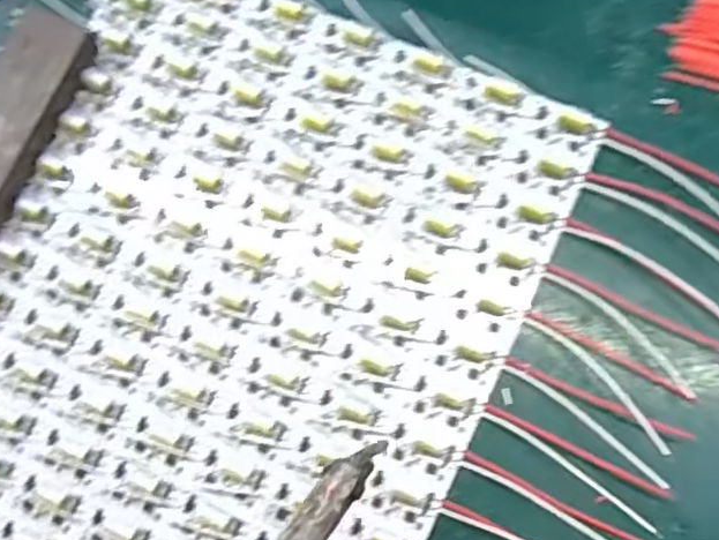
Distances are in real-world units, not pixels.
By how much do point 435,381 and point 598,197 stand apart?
0.360 ft

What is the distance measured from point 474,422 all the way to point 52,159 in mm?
227

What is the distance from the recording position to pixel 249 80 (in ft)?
1.118

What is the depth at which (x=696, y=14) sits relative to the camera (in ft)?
1.121

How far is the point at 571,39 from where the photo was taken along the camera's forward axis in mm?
347

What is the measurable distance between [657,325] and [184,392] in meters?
0.207

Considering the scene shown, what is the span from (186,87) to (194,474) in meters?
0.180

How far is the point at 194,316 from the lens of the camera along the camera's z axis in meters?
0.313

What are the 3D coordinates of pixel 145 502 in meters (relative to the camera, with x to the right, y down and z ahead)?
(-0.094, 0.103, 0.293)

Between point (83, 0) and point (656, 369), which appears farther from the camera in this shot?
point (83, 0)

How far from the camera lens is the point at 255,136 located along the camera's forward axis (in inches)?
13.14

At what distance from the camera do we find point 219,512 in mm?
288

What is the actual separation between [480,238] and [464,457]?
0.096m

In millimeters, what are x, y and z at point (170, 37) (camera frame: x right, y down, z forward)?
(-91, -108, 347)

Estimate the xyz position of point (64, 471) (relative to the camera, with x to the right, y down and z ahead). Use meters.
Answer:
(-0.132, 0.090, 0.295)

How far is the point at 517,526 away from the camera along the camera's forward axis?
0.290 meters

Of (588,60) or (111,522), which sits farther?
(588,60)

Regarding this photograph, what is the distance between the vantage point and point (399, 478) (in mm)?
295

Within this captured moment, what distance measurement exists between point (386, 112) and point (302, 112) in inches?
1.49

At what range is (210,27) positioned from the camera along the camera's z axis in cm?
34.6

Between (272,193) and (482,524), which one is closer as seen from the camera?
(482,524)
